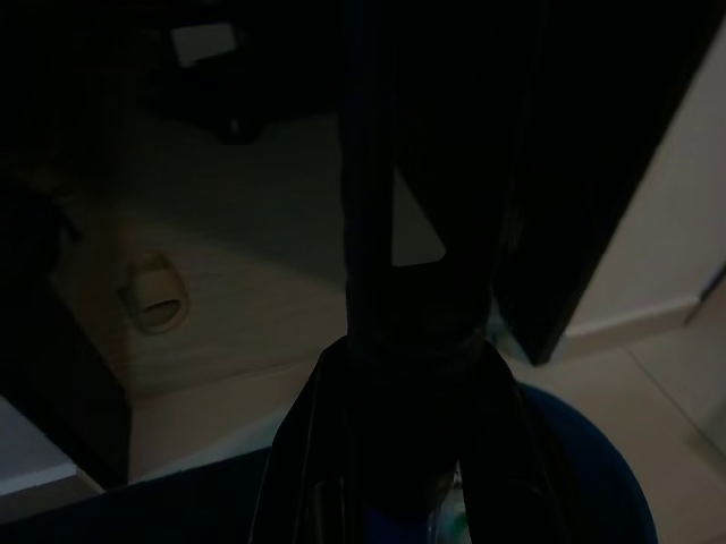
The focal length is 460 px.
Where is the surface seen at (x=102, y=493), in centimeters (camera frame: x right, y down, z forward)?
(-38.7, 33.9, 67.6)

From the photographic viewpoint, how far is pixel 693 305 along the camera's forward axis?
88.2cm

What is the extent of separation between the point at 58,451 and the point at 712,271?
1.102 metres

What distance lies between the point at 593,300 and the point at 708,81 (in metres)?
0.377

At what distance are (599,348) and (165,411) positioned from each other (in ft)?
2.637

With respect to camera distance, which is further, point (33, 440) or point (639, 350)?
point (639, 350)

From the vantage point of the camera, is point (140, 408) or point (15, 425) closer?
point (15, 425)

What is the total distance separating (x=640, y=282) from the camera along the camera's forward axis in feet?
2.568

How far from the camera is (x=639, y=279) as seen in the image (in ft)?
2.540

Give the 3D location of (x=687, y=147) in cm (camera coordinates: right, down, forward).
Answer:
(41.8, -15.2, 57.7)

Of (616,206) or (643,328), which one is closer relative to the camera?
(616,206)

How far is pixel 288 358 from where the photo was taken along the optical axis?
85.8 cm

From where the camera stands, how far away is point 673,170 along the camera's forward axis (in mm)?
601

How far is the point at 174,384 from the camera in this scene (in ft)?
2.679

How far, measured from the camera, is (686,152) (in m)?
0.583

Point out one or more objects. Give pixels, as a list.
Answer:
- dark handle (408, 226)

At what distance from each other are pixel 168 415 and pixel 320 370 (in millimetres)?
804

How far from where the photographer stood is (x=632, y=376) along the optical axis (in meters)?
0.834
